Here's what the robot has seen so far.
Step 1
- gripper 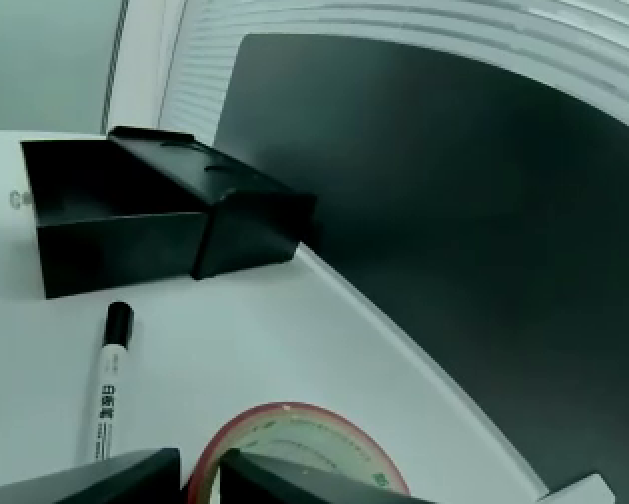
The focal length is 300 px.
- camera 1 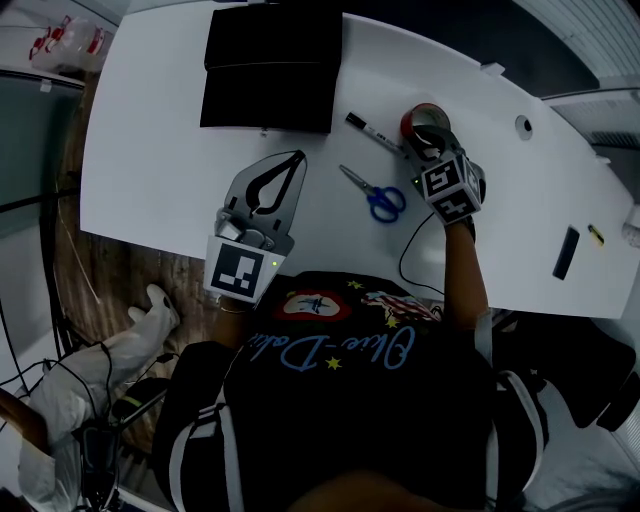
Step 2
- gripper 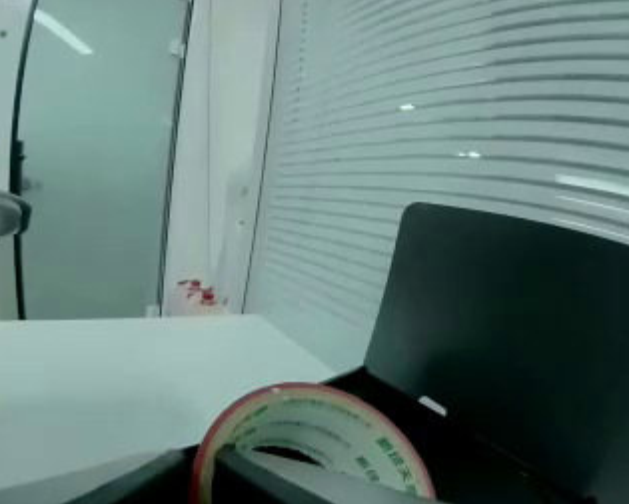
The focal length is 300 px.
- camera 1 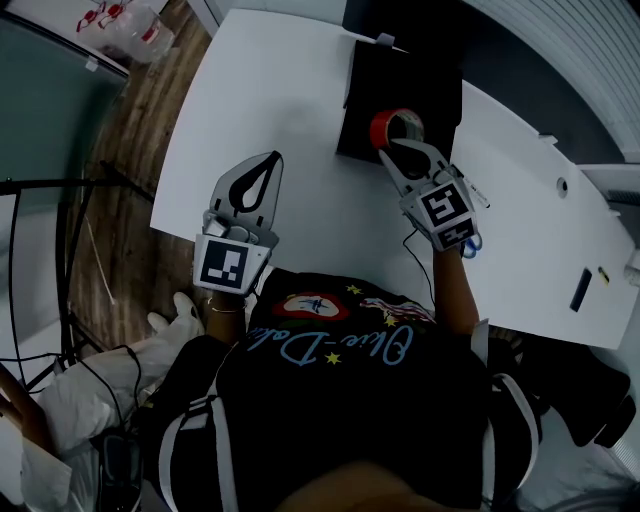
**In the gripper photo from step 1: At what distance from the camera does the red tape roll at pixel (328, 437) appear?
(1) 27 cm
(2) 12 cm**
2

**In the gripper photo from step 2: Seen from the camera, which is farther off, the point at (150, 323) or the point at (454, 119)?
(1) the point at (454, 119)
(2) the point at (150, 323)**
2

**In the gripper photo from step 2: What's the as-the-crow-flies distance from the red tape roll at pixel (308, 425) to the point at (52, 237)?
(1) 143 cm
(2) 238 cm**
1

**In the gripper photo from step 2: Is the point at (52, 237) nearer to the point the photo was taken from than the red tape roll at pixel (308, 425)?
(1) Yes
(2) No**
2

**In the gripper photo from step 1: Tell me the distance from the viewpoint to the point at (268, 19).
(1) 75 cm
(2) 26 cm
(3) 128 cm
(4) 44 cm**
4

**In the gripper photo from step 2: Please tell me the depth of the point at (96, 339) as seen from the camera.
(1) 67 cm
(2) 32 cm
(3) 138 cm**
2

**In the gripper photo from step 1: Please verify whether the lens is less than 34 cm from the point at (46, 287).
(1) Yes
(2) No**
1

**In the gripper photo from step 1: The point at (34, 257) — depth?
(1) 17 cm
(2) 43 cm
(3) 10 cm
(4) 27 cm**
1

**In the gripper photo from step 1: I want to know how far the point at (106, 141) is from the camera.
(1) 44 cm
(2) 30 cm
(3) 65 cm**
2

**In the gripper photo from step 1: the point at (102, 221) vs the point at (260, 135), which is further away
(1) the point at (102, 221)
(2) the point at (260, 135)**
2

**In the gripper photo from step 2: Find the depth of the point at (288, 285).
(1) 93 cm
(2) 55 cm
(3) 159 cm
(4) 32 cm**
2

